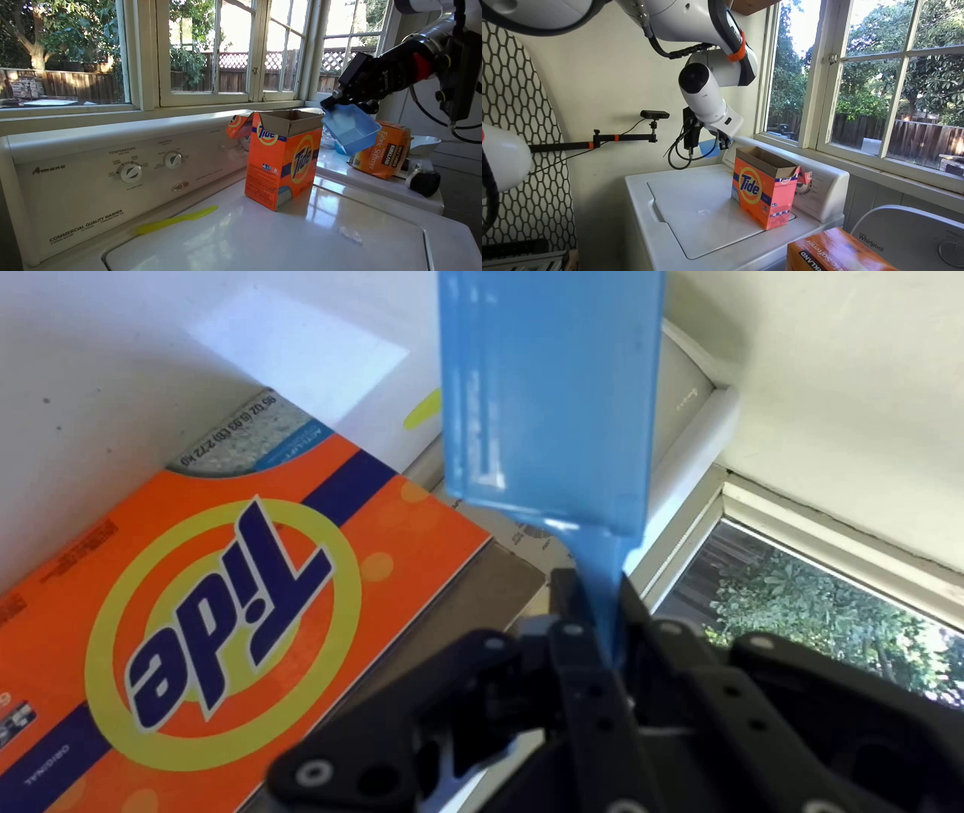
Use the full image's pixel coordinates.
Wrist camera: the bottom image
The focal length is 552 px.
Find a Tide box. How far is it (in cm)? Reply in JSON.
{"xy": [227, 632], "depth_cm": 25.5}
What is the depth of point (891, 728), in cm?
9.7
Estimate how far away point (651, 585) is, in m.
0.782
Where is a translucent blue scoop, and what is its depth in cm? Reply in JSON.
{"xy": [550, 399], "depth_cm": 14.3}
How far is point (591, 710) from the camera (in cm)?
9.1
